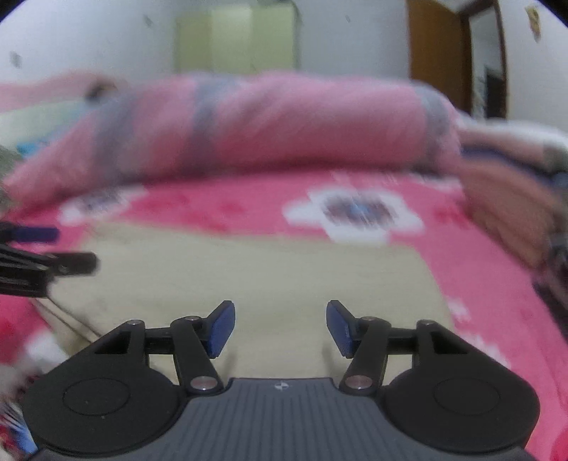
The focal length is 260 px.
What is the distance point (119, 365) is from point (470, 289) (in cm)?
33.2

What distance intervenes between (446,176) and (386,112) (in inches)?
12.32

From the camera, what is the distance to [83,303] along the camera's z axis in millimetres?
209

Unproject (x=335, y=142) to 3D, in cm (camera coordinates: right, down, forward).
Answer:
(13.8, -25.6, 62.6)

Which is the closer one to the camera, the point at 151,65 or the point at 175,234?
the point at 175,234

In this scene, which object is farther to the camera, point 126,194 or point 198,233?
point 126,194

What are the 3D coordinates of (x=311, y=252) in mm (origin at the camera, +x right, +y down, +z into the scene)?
(34, 10, 289)

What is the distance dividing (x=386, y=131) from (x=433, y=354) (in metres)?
0.675

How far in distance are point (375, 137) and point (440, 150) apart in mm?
250

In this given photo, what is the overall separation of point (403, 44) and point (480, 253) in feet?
8.151

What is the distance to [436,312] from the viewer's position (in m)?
0.199

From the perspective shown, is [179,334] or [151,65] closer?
[179,334]

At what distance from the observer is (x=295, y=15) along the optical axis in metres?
1.623

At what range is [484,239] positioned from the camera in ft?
1.221

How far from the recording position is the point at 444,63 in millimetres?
1650

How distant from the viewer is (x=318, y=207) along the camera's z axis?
48.0cm

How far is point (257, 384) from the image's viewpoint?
0.059 m

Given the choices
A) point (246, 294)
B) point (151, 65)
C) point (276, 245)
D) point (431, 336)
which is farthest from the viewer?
point (151, 65)

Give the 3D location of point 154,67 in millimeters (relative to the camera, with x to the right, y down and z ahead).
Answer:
(-994, -1387, 1580)

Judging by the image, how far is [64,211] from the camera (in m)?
0.542

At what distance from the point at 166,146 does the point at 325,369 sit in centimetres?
63.4

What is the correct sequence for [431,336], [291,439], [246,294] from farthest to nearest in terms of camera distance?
[246,294], [431,336], [291,439]

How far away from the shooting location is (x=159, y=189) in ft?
2.077
